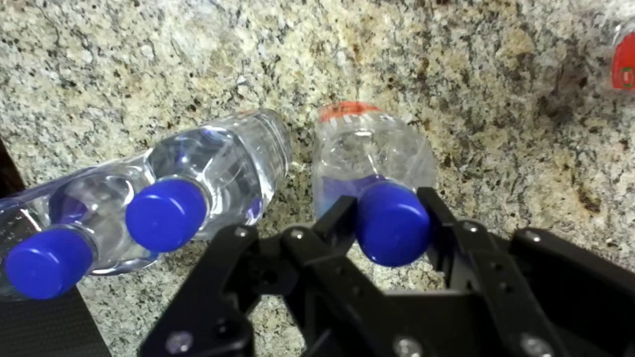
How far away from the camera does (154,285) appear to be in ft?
1.24

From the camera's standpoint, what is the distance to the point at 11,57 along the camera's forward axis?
12.73 inches

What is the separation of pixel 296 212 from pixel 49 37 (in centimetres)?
26.4

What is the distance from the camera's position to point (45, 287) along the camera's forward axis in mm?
169

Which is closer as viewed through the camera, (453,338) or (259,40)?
(453,338)

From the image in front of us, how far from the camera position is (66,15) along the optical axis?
1.016 ft

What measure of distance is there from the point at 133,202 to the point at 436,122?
244mm

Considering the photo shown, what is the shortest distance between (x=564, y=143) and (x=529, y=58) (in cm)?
7.9

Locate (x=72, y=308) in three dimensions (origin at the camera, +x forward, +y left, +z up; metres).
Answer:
(0.400, 0.272, -0.142)

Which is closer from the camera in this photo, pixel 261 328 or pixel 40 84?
pixel 261 328

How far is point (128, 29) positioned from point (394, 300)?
32.6 cm

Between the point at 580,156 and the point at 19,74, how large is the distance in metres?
0.50

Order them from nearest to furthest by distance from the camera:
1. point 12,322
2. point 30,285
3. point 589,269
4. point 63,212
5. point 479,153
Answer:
point 589,269, point 30,285, point 63,212, point 479,153, point 12,322

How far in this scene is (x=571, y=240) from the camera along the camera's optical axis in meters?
0.33

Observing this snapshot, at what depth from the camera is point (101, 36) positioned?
312 mm

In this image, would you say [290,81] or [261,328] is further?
[290,81]

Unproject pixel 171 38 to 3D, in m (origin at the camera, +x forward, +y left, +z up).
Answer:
(0.308, 0.126, 0.120)

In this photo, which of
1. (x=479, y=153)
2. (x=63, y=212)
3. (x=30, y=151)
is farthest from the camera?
(x=30, y=151)

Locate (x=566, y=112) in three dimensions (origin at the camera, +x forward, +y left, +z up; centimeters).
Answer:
(30.1, -20.3, 5.5)

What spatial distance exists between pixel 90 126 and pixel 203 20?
14.6 centimetres

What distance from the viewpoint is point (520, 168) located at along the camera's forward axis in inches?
12.45

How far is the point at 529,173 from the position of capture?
1.039 feet

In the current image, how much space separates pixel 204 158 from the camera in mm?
185
